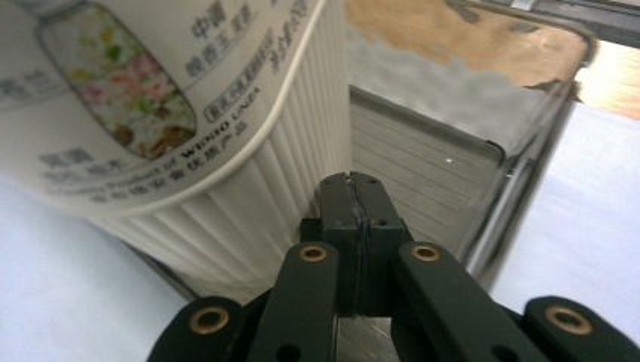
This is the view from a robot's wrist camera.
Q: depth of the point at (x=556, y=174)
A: It's roughly 17.3 cm from the lens.
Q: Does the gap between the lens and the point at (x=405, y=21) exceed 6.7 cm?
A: Yep.
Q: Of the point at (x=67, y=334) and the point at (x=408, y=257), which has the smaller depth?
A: The point at (x=408, y=257) sits closer.
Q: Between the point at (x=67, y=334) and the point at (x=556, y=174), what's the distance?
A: Estimated: 26.2 cm.
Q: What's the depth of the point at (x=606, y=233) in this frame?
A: Its depth is about 15.5 cm.
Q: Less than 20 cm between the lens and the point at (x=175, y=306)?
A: Yep.
